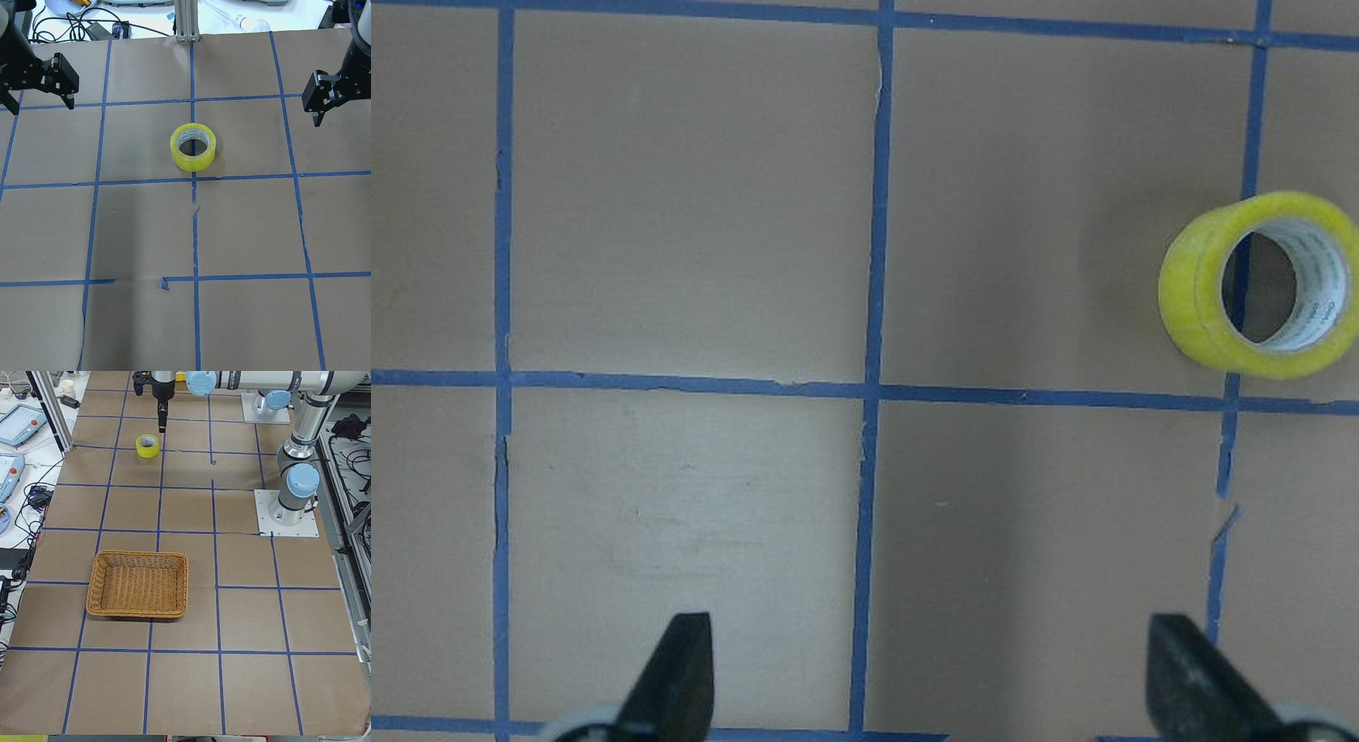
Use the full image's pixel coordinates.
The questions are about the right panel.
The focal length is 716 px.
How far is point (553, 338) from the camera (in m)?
0.467
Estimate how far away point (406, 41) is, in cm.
45.0
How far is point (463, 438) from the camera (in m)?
0.470
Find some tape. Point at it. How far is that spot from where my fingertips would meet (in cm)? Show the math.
Where the fingertips would meet: pixel (924, 630), depth ≈ 16.0 cm
Tape: pixel (1189, 285), depth ≈ 43.3 cm
Forward = object depth − fingertip depth = 43.3 − 16.0 = 27.3 cm
Right of the fingertips ≈ 18.1 cm
Down from the fingertips ≈ -11.1 cm
Total distance = √(forward² + right² + down²) = √(27.3² + 18.1² + (-11.1)²) = 34.6 cm
